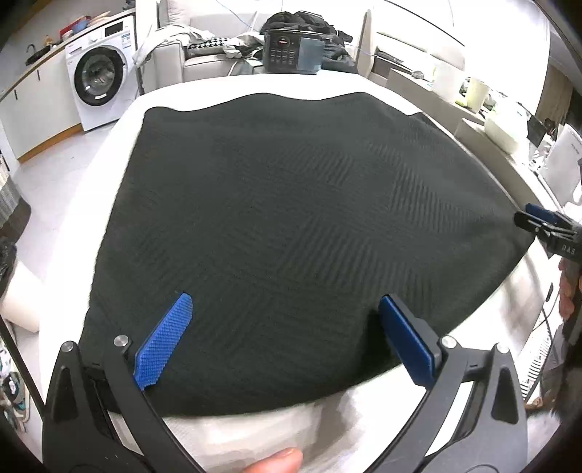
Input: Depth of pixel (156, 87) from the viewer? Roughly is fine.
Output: It's roughly 128 centimetres from the lens.
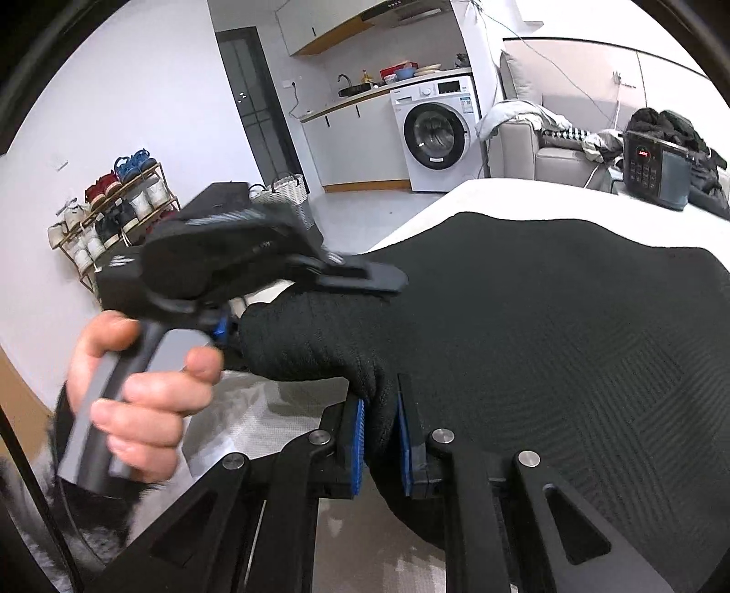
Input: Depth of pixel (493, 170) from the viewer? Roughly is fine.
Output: It's roughly 162 centimetres from the lens.
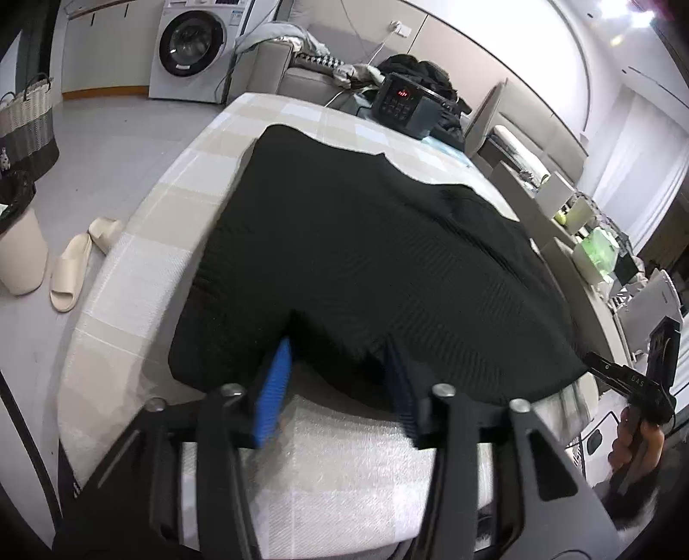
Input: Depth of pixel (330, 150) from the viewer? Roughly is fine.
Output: It's roughly 35 centimetres from the lens.
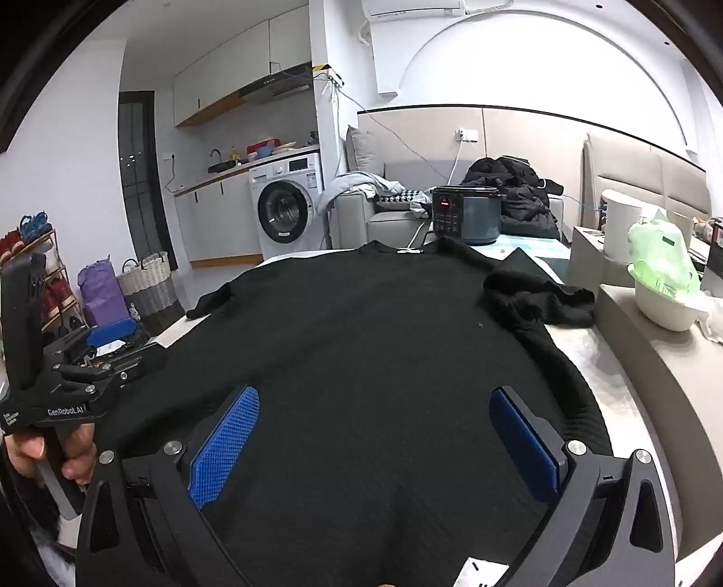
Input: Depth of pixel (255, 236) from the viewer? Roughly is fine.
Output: It's roughly 251 centimetres from the lens.
